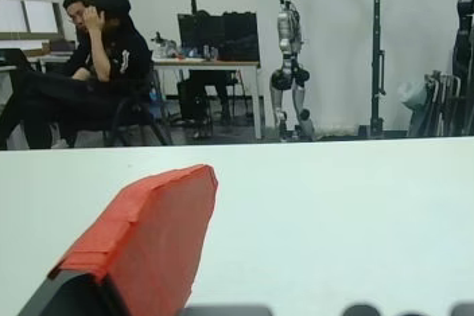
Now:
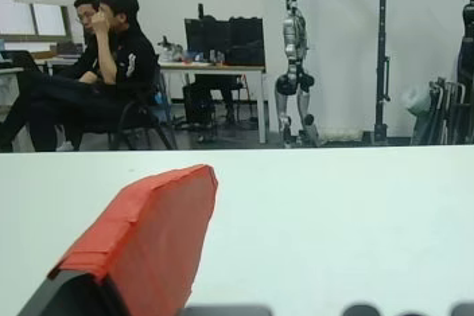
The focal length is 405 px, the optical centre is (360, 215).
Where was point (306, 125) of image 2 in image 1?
[302, 120]
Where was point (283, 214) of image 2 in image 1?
[282, 209]
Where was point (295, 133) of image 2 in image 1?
[291, 128]
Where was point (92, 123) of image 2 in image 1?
[86, 120]
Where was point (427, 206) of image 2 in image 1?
[424, 199]
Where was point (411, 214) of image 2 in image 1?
[408, 208]
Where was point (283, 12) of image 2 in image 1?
[277, 7]
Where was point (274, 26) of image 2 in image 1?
[267, 21]
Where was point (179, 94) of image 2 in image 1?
[174, 91]
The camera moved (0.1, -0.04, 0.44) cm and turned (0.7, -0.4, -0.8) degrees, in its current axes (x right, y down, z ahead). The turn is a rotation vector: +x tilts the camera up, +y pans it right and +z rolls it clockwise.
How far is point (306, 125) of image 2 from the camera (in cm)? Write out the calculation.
Match in image 1: (302, 120)
Lens distortion: small
Without the rotation = (302, 120) rotated by (-0.7, 0.4, 0.8) degrees = (306, 125)
Disparity in x = 306 - 306 = 0 px, too small to triangulate
Estimated depth ≈ 337.2 cm
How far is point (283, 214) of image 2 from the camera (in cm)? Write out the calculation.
Match in image 1: (282, 209)
Lens distortion: small
Without the rotation = (282, 209) rotated by (-0.7, 0.4, 0.8) degrees = (285, 213)
Disparity in x = 285 - 283 = 2 px, too small to triangulate
Estimated depth ≈ 42.1 cm
